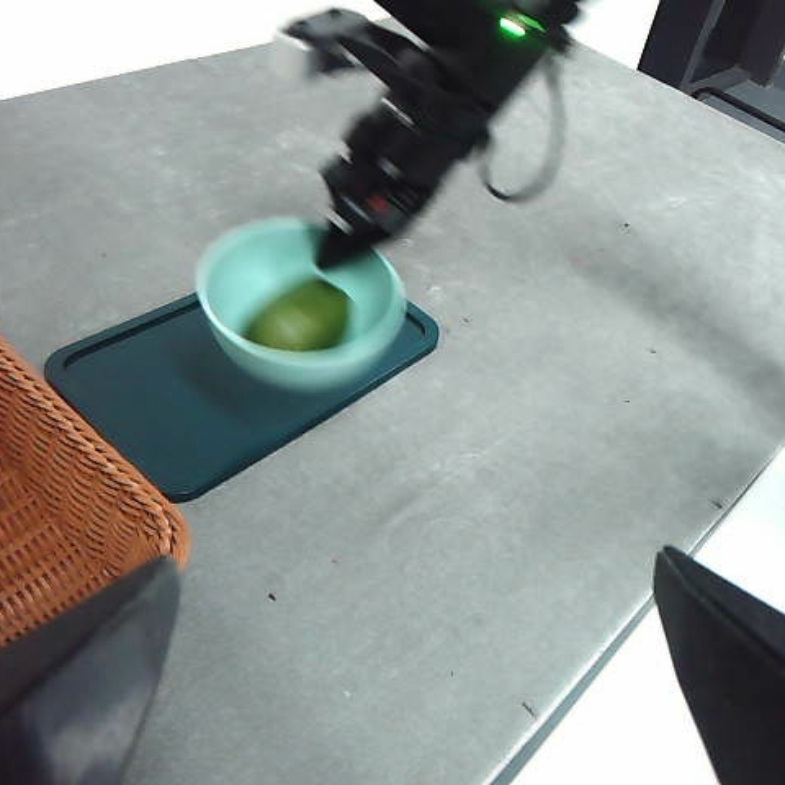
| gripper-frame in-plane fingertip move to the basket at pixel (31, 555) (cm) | 21.9 left, then 16.1 down |
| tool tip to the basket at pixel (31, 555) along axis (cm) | 25.6 |
